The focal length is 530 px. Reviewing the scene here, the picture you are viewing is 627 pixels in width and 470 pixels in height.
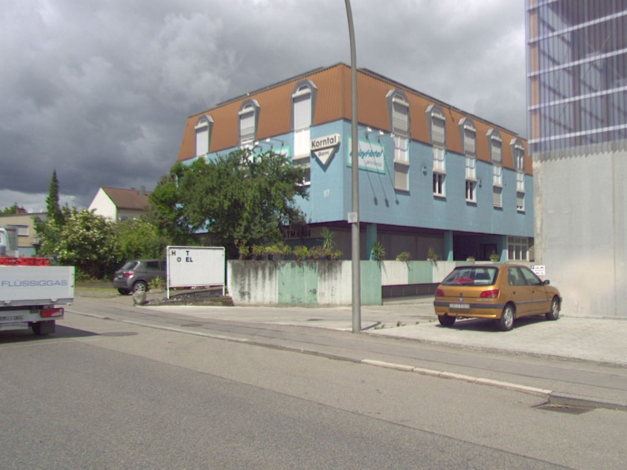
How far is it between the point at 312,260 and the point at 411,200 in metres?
6.40

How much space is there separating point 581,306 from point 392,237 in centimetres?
1666

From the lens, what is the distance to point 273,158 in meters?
29.3

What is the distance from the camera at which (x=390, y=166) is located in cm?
2804

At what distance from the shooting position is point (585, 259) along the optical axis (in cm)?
1686

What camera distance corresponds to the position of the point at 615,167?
16.3 metres

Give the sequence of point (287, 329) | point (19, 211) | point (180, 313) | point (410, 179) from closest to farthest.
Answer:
point (287, 329)
point (180, 313)
point (410, 179)
point (19, 211)

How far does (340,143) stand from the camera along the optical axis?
25711 millimetres

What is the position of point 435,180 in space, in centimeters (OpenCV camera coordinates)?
(738, -321, 3130)

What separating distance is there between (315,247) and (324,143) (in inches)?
242

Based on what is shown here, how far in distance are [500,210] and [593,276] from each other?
67.4 feet

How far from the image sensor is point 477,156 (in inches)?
1373

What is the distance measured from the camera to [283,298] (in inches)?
896

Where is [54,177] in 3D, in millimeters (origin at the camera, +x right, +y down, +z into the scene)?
(-30386, -6613, 66737)

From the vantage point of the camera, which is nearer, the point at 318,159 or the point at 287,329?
the point at 287,329

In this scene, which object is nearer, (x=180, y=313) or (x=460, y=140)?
(x=180, y=313)

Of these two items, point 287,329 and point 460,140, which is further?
point 460,140

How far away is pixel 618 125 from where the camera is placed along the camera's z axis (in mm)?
16206

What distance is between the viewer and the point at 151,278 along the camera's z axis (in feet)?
76.5

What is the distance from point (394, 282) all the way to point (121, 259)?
16.8 meters

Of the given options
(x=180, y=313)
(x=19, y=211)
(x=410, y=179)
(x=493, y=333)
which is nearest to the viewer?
(x=493, y=333)

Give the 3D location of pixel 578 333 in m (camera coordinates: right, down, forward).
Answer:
(5.42, 1.97, 10.29)

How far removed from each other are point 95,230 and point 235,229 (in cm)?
1754
